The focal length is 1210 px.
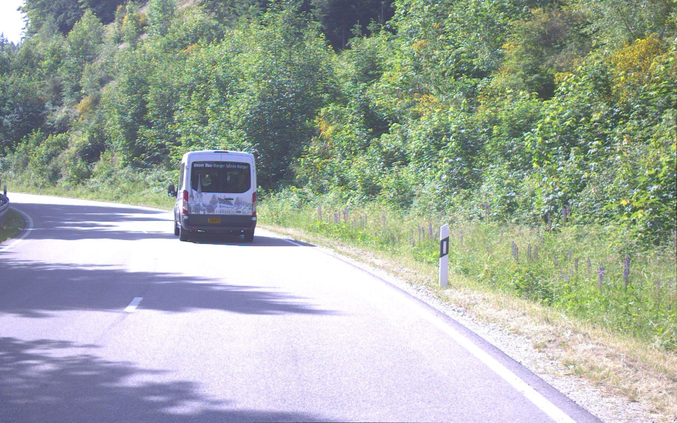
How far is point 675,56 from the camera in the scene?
96.4 feet

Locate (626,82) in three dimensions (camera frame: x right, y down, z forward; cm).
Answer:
(736, -315, 3063)

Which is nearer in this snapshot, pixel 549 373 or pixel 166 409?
pixel 166 409

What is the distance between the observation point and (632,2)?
3222 cm

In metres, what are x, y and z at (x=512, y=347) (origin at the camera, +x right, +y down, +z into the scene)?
(1.74, 1.37, 11.90)

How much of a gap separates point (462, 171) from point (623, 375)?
85.2 feet

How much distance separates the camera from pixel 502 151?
33.7 meters

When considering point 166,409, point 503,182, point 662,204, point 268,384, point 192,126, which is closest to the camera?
point 166,409

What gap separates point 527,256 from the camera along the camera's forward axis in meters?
22.0

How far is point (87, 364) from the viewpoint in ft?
34.8

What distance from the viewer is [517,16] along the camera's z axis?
138 feet

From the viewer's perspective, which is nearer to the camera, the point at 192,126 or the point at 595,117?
the point at 595,117

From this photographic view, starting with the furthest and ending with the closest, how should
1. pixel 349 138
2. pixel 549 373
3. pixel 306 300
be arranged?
pixel 349 138 → pixel 306 300 → pixel 549 373

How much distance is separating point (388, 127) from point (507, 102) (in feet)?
37.0

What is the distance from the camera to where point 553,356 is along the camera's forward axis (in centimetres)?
1114

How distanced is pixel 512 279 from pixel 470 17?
24.0 meters

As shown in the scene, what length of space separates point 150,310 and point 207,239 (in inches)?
718

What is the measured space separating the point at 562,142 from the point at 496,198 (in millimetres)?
2944

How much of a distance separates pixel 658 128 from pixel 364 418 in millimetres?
19121

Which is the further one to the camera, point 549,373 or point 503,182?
point 503,182

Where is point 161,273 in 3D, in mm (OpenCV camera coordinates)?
(-3069, 1155, 21219)

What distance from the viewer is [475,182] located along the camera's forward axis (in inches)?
1399

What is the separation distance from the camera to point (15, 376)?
10.0m
